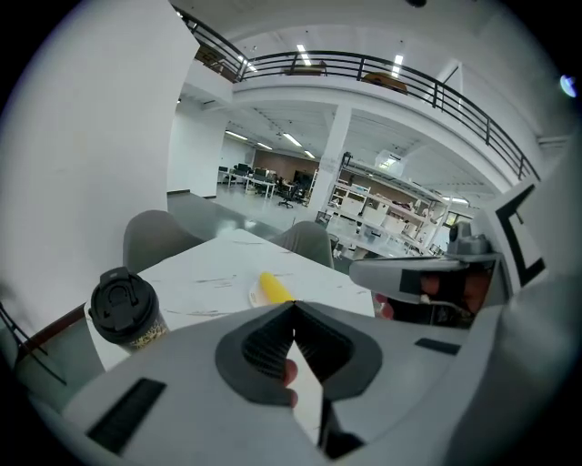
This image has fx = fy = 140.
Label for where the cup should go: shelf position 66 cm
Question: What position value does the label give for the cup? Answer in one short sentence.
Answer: The label gives a position of 66 cm.

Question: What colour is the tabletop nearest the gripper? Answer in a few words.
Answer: White with dark streaks.

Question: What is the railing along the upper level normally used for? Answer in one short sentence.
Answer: It keeps people from falling off the edge of the upper level.

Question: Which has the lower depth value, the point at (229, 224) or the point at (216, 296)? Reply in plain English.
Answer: Between the point at (229, 224) and the point at (216, 296), the one more in the foreground is the point at (216, 296).

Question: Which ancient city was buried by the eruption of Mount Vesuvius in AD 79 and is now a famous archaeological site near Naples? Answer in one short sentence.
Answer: The city was Pompeii.

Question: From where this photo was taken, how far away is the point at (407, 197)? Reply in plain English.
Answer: The camera sees the point at (407, 197) at a depth of 14.2 ft.

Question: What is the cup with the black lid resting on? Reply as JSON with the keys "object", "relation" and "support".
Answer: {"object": "cup with black lid", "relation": "on", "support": "table"}

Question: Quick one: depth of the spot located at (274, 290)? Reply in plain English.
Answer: The range from the camera to the spot located at (274, 290) is 1.2 ft.

